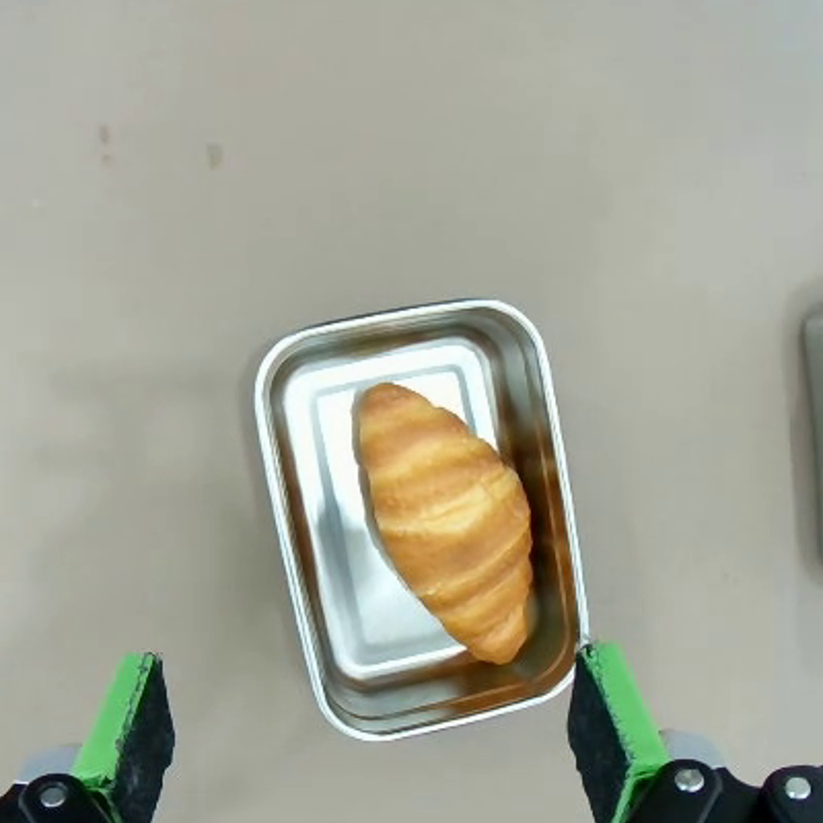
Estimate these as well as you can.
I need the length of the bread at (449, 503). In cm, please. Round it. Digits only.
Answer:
13
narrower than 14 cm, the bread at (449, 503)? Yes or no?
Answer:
Yes
